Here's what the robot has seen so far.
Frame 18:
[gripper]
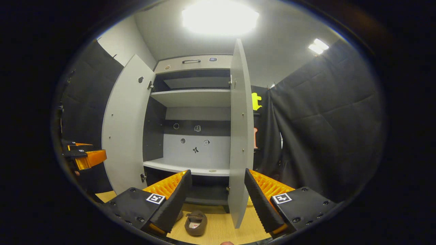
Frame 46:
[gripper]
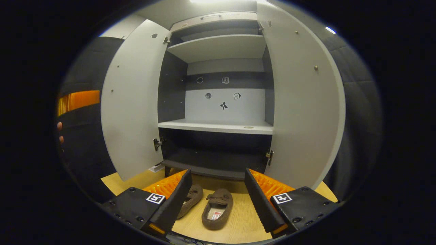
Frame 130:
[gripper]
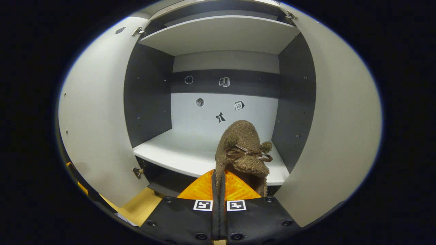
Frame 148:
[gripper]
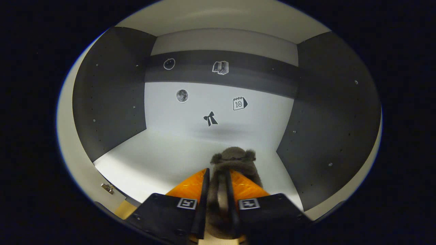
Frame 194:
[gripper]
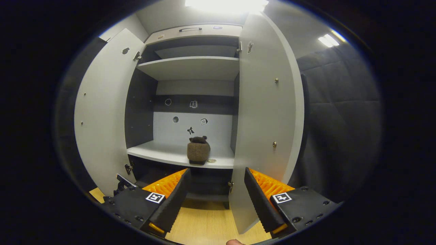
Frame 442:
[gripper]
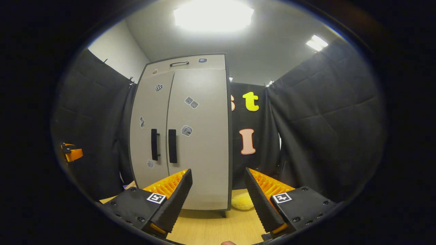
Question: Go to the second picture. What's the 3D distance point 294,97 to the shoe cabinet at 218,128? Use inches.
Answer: About 9.8 in

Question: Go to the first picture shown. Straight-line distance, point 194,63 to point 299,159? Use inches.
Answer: About 49.0 in

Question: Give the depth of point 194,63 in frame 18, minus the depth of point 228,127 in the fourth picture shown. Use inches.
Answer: 10.5 in

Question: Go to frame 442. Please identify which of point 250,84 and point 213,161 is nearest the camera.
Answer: Point 213,161

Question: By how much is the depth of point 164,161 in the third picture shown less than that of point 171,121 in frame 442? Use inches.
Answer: 8.6 in

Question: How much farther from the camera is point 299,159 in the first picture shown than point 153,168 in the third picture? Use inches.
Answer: 16.5 in

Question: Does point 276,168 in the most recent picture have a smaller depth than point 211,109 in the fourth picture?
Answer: Nope

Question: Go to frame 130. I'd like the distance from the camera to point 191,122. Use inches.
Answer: About 19.2 in

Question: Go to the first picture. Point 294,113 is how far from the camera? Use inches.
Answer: About 36.4 in

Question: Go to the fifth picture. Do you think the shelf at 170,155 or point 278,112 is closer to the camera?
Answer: Point 278,112

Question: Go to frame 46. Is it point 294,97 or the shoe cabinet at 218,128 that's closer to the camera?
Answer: Point 294,97

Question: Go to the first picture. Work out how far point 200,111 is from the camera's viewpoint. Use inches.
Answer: About 30.4 in

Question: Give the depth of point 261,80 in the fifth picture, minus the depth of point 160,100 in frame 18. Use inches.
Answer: -17.5 in

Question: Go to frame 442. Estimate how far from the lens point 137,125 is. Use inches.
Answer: About 18.1 in

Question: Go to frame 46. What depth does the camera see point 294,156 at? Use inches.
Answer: About 6.8 in

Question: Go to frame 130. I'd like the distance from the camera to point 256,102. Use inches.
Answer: About 16.1 in

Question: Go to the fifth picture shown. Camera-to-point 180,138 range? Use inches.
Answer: About 23.7 in

